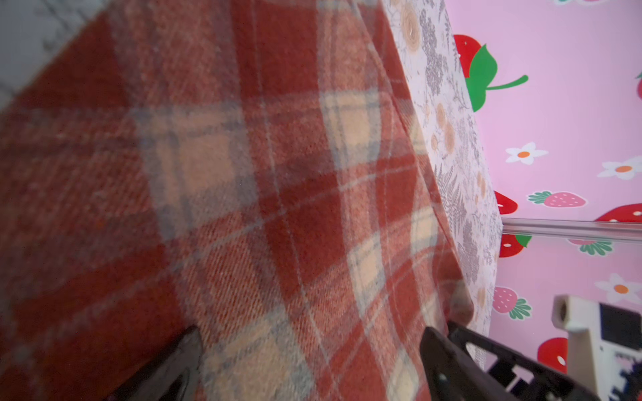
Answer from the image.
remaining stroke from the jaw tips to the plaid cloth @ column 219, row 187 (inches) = 1.2
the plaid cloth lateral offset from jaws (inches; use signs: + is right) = -1.5
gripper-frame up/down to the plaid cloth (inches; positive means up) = 2.1
